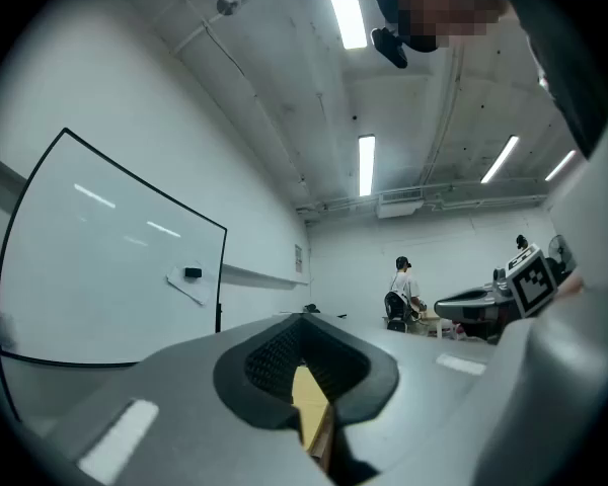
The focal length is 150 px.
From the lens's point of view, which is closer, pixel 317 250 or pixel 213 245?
pixel 213 245

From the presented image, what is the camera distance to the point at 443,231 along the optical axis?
3074mm

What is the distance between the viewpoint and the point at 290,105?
1.623 meters

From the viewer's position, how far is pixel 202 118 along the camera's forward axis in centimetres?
111.7

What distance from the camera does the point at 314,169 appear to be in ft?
8.984

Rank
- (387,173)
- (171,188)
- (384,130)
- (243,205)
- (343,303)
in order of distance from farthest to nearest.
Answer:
(343,303), (387,173), (384,130), (243,205), (171,188)

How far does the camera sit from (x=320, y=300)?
11.790 feet

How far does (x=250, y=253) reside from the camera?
68.44 inches

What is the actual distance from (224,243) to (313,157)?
7.163 feet

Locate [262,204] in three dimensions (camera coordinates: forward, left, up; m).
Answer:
(2.195, 0.611, 0.581)

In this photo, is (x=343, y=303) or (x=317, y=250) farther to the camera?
(x=317, y=250)

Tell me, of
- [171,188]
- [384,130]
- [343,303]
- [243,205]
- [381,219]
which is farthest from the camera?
[381,219]

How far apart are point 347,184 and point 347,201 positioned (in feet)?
1.672

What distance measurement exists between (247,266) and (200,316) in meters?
0.849

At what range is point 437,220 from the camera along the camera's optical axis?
10.533 ft

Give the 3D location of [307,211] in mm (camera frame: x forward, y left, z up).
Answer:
(3733, -87, 793)

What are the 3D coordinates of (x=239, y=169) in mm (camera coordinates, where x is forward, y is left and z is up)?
(1715, 801, 915)

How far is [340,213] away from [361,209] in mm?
567

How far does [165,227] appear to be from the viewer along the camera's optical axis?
26.96 inches

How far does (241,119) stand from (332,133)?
1342 millimetres

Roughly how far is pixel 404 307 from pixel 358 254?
204.8cm

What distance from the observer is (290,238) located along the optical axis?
3.035m
